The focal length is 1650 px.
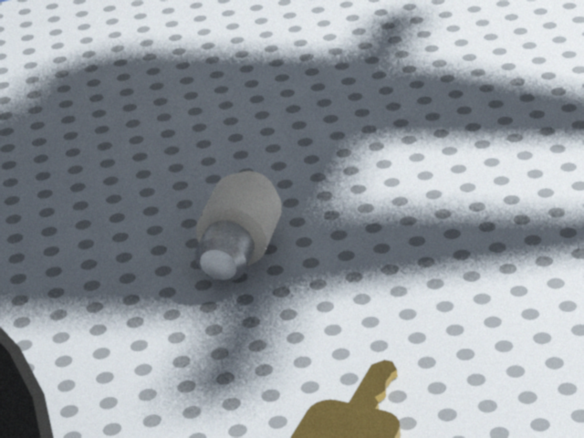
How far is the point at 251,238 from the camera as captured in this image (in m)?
0.504

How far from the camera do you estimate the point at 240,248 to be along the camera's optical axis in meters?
0.497

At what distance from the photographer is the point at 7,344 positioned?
42.5 centimetres

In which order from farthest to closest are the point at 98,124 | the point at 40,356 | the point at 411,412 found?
the point at 98,124 → the point at 40,356 → the point at 411,412

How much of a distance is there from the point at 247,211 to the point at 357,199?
1.94 inches

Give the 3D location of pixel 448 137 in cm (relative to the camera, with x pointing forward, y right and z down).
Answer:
(56.2, 5.3, -2.8)

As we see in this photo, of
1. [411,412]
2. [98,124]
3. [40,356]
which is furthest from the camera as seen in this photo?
[98,124]

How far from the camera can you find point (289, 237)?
0.525 m

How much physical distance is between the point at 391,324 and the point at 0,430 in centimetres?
12.3

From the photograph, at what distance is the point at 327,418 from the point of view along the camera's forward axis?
45.0cm

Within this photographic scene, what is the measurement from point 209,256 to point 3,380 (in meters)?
0.094

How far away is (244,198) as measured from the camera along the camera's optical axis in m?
0.507

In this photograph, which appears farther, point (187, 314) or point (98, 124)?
point (98, 124)

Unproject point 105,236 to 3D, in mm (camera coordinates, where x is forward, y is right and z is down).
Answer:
(537, -61, 6)

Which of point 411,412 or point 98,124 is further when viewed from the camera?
point 98,124

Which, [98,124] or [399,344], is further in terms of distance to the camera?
[98,124]

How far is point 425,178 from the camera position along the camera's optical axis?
543mm

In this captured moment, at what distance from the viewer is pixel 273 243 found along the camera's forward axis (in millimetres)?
524

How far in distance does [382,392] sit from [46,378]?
0.101 metres

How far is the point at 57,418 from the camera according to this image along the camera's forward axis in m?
0.468

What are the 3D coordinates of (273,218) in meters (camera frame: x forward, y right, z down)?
(0.513, -0.006, 0.000)

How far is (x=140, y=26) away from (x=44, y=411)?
0.277 metres
